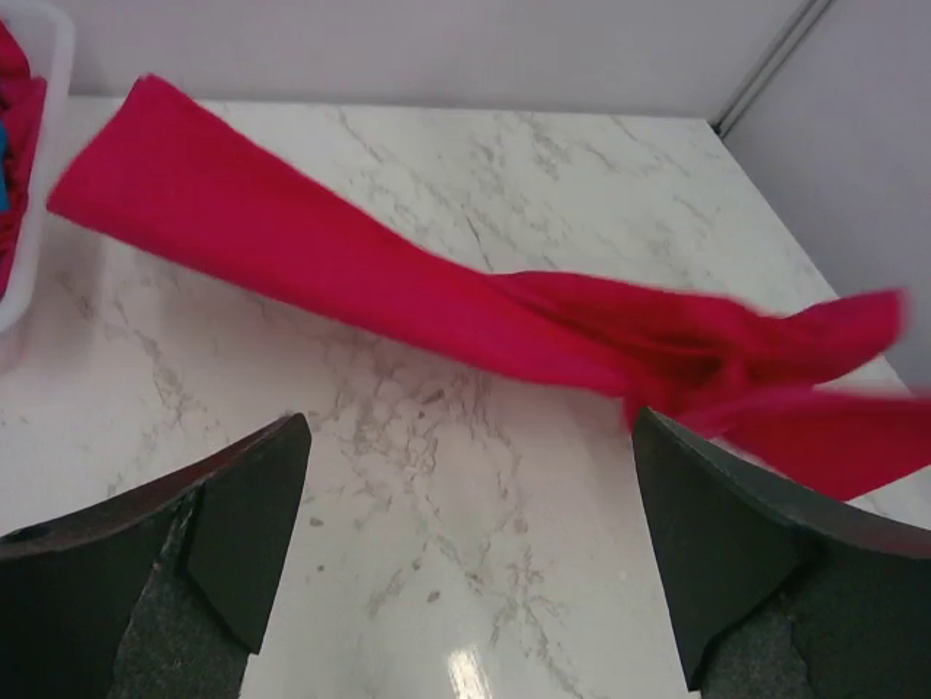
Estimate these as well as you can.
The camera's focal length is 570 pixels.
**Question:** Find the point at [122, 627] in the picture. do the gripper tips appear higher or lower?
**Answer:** In the picture, the gripper tips appear higher than the point at [122, 627].

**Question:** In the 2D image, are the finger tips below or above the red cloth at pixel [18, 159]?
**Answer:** In the 2D image, the finger tips are below the red cloth at pixel [18, 159].

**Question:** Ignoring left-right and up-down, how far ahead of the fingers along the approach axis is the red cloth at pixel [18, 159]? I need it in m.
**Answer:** 0.275 m more.

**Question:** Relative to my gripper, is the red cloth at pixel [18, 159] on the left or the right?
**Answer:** The red cloth at pixel [18, 159]? left.

